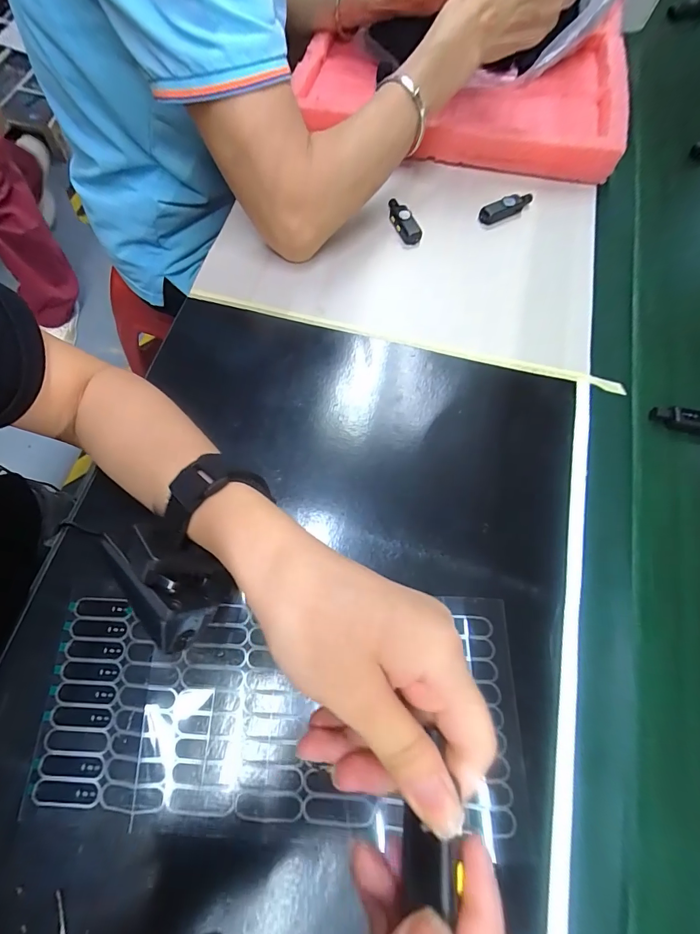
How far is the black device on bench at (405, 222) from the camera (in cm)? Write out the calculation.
Opposite edges: (390, 199), (417, 245)
True size ≈ 5.4 cm
Size in pixels = √((417 − 390)² + (245 − 199)²) = 53 px
Focal length ≈ 410 px
Depth = focal length × true size ÷ size in pixels = 410 × 5.4 ÷ 53 = 41.8 cm
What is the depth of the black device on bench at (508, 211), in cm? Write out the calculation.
Opposite edges: (478, 220), (532, 196)
True size ≈ 6.1 cm
Size in pixels = √((532 − 478)² + (220 − 196)²) = 59 px
Depth = focal length × true size ÷ size in pixels = 410 × 6.1 ÷ 59 = 42.4 cm
